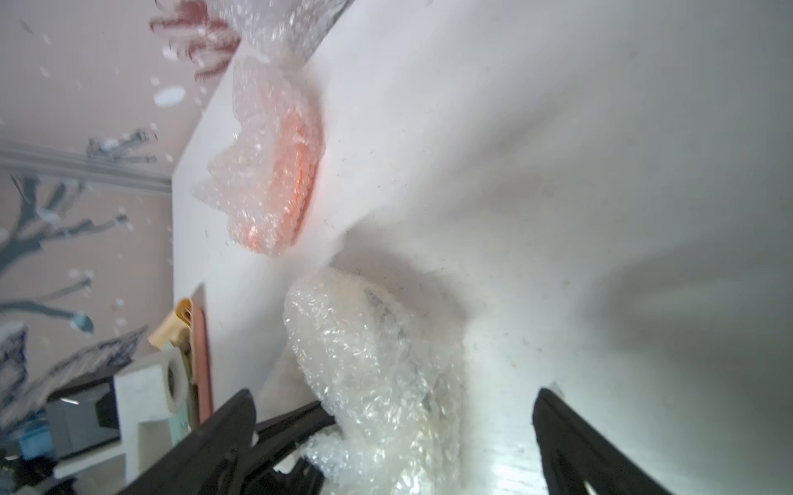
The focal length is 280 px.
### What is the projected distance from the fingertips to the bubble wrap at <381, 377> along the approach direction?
~1.4 inches

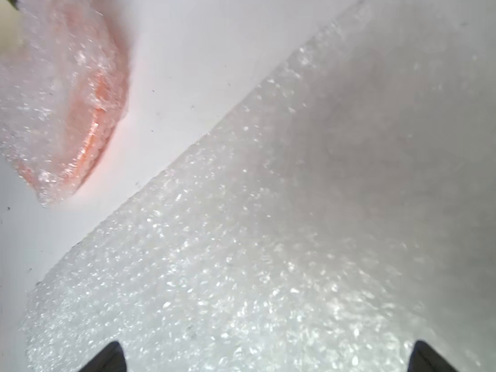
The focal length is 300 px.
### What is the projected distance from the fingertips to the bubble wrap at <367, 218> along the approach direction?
~2.1 inches

